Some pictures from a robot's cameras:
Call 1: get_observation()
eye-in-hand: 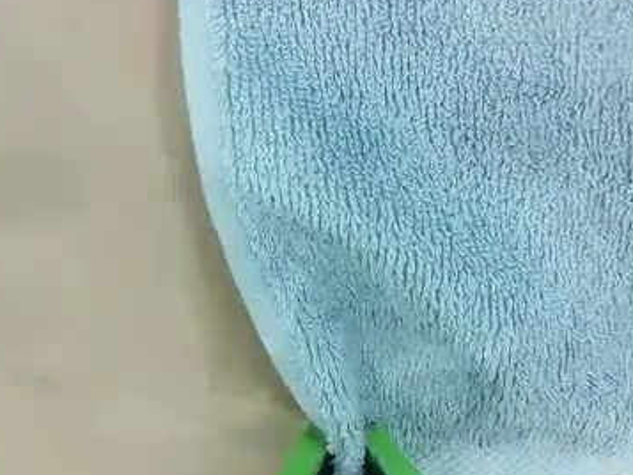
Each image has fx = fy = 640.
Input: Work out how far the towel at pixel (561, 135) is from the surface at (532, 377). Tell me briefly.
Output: Best guess: 0.052 m.
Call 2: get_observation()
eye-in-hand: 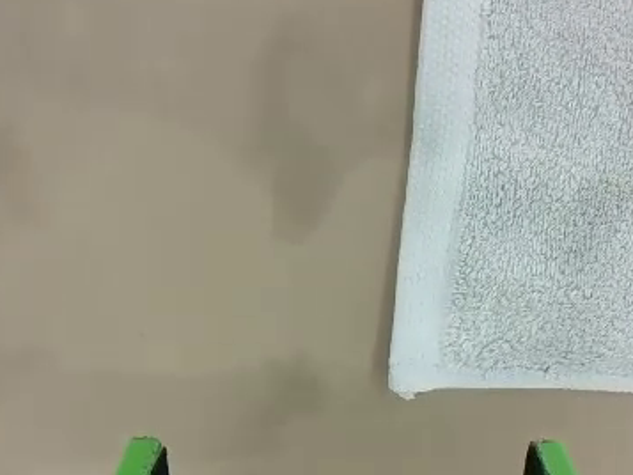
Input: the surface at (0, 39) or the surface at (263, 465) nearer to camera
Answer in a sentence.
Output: The surface at (0, 39) is closest.
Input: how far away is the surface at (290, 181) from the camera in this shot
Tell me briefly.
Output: Close to 0.192 m.
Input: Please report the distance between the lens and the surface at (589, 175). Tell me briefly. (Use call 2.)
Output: 0.189 m from the camera.
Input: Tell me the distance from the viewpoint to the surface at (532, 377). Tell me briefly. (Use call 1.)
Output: 0.129 m.
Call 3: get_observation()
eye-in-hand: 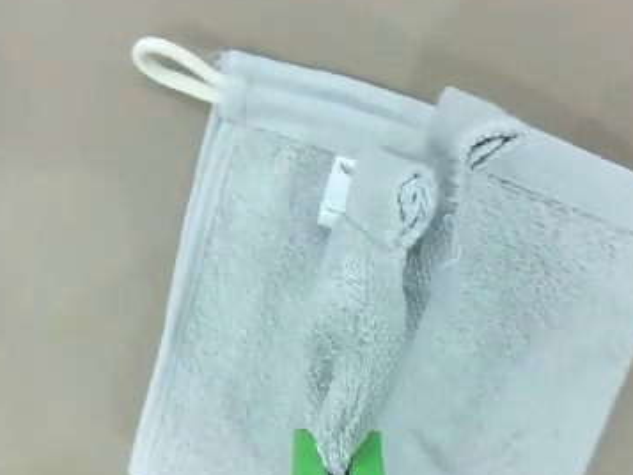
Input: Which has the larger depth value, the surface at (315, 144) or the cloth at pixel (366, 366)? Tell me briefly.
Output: The surface at (315, 144).
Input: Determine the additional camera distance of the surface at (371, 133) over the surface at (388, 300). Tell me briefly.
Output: 0.084 m, approximately.
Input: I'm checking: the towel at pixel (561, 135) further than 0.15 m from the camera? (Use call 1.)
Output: no
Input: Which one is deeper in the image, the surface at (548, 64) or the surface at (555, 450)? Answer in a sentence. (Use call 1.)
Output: The surface at (555, 450) lies farther out.
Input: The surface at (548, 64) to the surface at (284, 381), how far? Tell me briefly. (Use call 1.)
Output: About 0.084 m apart.
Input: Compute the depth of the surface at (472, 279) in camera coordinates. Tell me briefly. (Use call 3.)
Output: Approximately 0.226 m.
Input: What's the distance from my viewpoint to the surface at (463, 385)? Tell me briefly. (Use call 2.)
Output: Approximately 0.208 m.
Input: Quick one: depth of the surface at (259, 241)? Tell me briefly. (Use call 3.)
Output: About 0.234 m from the camera.
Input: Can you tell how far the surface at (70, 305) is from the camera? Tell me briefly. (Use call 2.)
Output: Roughly 0.204 m.
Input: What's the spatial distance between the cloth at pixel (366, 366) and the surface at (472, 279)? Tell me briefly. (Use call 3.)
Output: Looks like 0.105 m.
